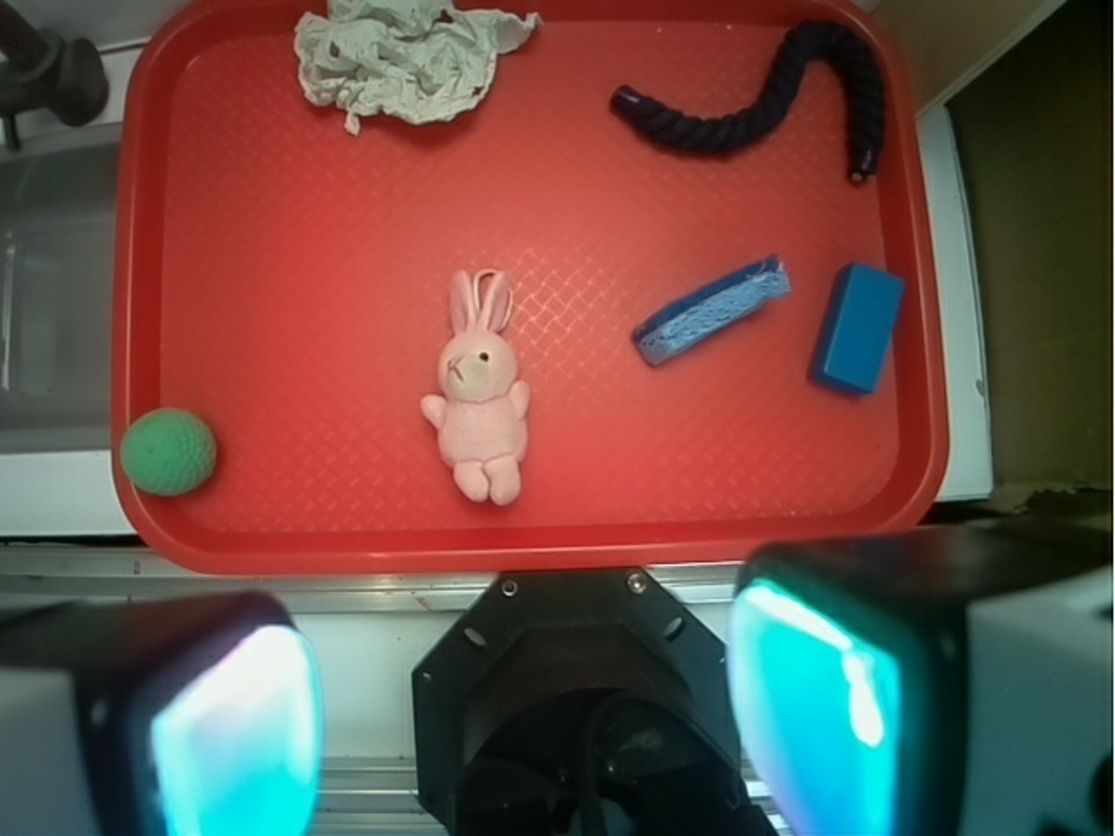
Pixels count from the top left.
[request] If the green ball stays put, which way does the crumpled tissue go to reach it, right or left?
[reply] left
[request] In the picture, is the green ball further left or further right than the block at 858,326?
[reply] left
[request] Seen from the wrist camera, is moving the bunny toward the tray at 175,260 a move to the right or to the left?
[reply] left
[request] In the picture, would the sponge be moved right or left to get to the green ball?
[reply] left
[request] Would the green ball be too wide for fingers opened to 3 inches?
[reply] no
